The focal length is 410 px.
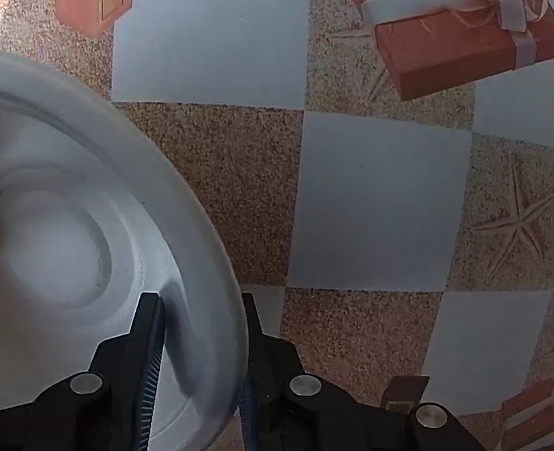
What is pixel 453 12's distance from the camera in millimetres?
136

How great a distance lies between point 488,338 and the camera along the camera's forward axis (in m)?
0.176

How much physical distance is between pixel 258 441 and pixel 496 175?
0.139 m

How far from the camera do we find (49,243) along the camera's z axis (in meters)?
0.132

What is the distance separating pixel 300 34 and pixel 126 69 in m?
0.063

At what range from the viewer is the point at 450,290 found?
16.7 centimetres

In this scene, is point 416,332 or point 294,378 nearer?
point 294,378

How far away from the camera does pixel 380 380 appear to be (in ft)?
0.579

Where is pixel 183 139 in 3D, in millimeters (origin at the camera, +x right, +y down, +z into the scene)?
(-33, -30, 142)

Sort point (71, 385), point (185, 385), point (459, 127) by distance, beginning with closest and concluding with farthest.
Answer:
1. point (71, 385)
2. point (185, 385)
3. point (459, 127)

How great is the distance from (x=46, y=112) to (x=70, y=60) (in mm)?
74

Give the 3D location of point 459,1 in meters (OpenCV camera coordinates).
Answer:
(0.076, -0.084, 0.135)

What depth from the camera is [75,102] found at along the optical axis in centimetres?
7.2

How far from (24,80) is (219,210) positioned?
90 millimetres

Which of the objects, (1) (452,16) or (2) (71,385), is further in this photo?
(1) (452,16)

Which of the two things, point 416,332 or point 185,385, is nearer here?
point 185,385

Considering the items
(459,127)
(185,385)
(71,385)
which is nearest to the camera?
(71,385)

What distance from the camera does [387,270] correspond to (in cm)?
16.2

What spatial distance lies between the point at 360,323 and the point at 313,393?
95 millimetres

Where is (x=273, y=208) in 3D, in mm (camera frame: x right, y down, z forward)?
(-1, -6, 152)

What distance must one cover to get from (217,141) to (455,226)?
0.329ft

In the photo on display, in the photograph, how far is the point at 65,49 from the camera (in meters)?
0.128

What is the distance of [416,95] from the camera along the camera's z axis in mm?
143
